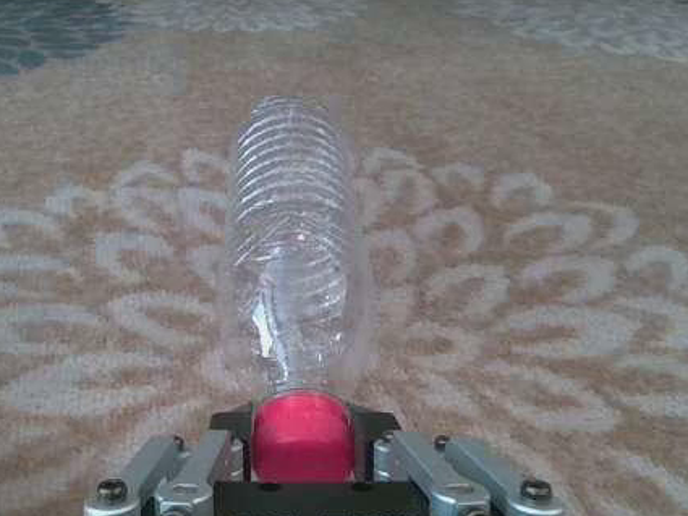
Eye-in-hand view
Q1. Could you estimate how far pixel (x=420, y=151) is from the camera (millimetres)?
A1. around 456 millimetres

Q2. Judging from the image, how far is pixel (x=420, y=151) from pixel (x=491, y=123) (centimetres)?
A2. around 8.2 centimetres

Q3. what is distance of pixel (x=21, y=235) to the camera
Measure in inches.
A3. around 12.9 inches

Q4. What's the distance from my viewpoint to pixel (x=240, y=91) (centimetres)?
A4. around 52.7 centimetres

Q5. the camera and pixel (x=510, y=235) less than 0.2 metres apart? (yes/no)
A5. no

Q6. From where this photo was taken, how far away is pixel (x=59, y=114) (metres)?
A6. around 0.463 metres

